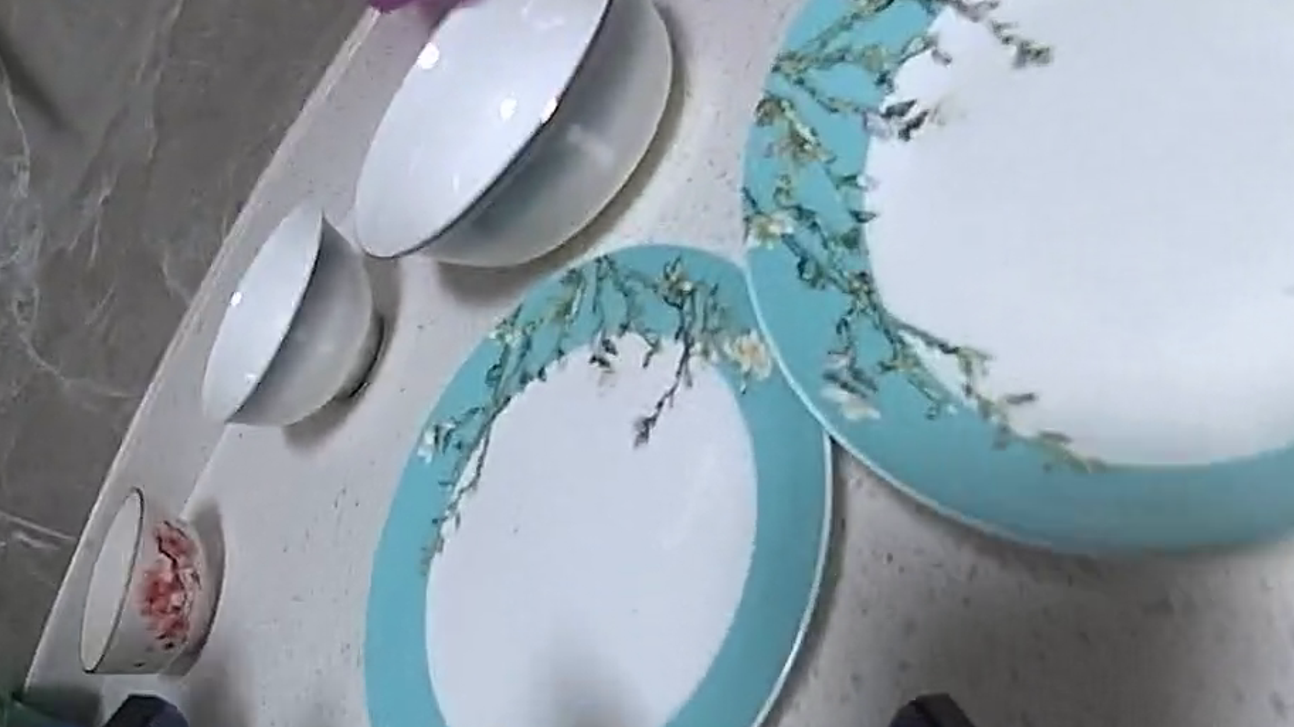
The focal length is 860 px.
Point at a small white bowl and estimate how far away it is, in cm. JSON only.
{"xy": [298, 336], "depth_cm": 35.5}
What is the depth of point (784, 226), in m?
0.194
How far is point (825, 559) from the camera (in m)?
0.169
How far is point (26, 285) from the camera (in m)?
0.462
